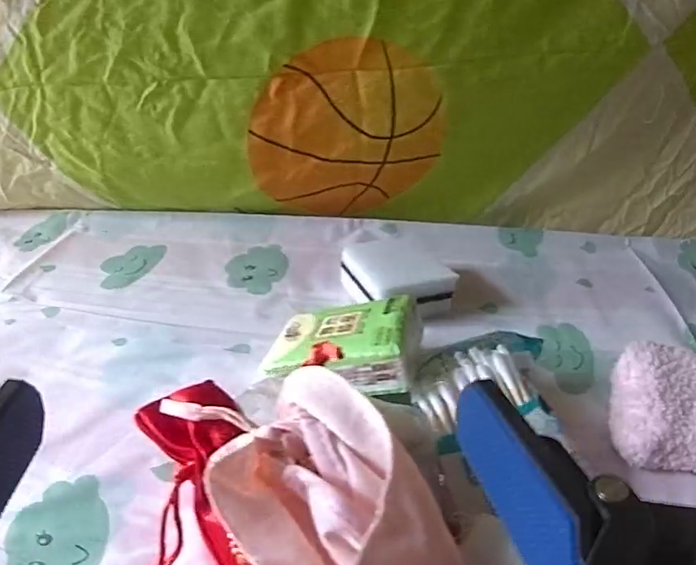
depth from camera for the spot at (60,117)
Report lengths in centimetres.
33.8 centimetres
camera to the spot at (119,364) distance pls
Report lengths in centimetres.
25.1 centimetres
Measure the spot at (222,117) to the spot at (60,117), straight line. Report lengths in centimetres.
14.1 centimetres
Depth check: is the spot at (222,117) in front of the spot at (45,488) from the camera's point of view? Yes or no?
No
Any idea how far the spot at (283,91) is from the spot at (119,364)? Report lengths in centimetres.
21.4 centimetres
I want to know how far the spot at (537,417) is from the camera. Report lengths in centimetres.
19.2 centimetres
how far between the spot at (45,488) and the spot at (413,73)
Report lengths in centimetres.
32.9 centimetres
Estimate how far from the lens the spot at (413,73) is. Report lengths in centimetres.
32.2 centimetres
